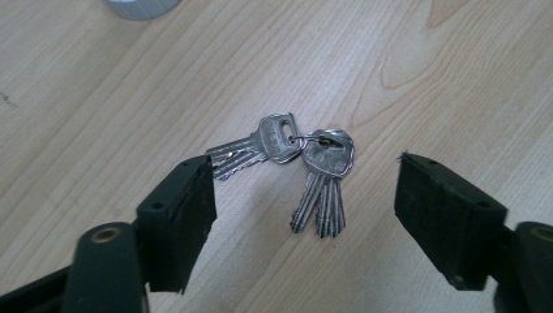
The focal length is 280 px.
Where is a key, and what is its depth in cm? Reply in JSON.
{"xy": [329, 150], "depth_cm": 14.5}
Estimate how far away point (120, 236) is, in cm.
6.4
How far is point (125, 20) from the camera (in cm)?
16.9
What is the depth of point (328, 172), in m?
0.142
